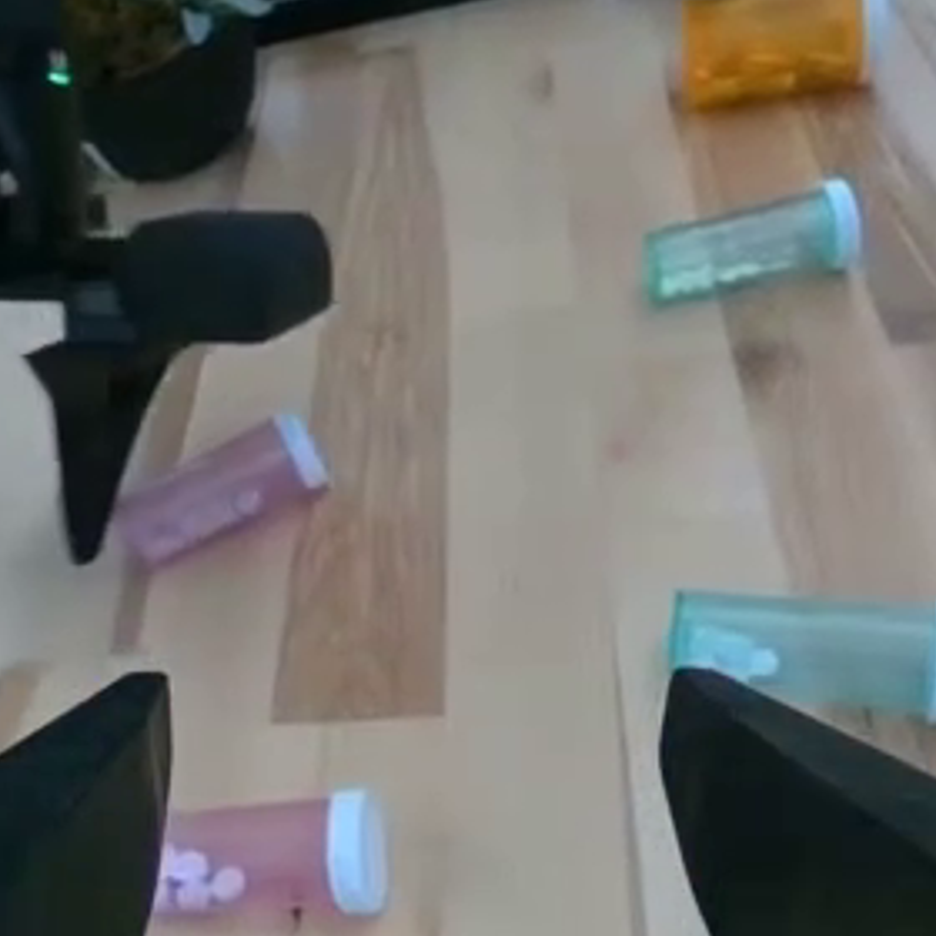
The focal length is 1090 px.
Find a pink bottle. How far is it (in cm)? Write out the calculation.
Pixel: (259, 476)
Edge pixels: (129, 541), (315, 448)
Size in the image = sqrt((315 - 129)**2 + (541 - 448)**2) = 208 px
Actual size ~ 6.3 cm
Distance = focal length * actual size / size in the image = 1090 * 6.3 / 208 = 33.0 cm
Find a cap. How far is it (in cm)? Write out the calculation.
Pixel: (356, 840)
Edge pixels: (356, 790), (356, 914)
Size in the image = 914 - 790 = 124 px
Actual size ~ 2.6 cm
Distance = focal length * actual size / size in the image = 1090 * 2.6 / 124 = 22.9 cm
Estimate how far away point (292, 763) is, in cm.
27.6
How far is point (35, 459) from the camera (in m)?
0.382
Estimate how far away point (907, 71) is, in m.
0.402
